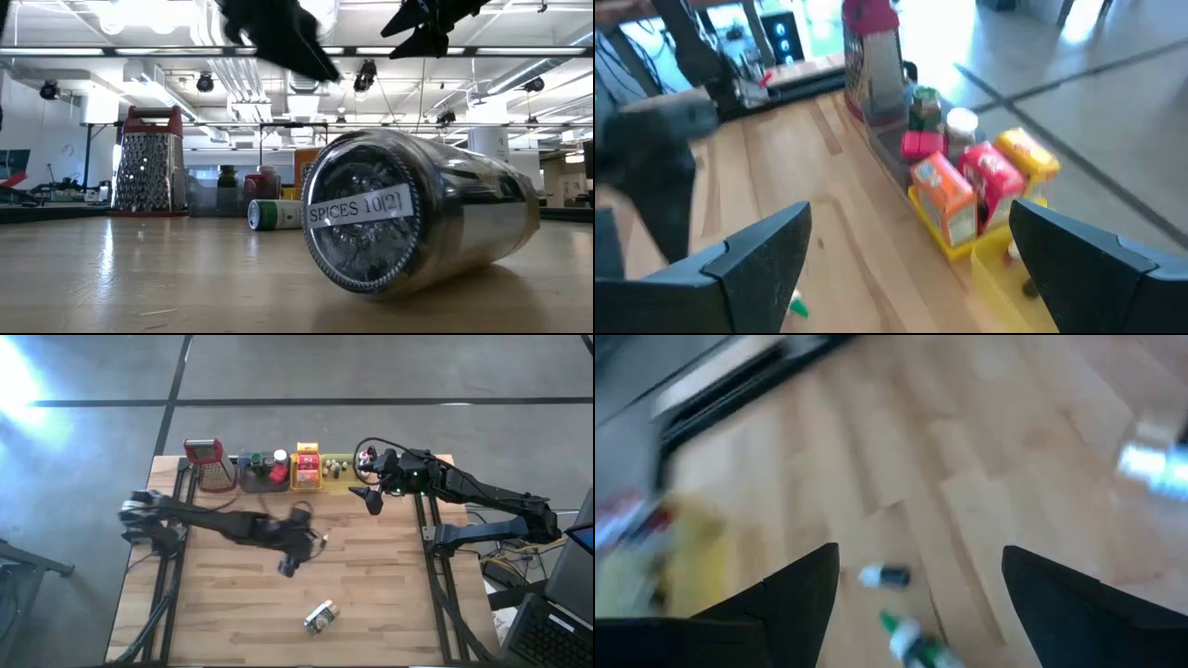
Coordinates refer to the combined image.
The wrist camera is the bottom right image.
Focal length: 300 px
> State the gripper-frame displacement from the fingertips to the white cap at (872, 575). In centimeters, please. Reply in plain English.
3.2 cm to the left, 10.2 cm down and 14.2 cm forward, relative to the hand.
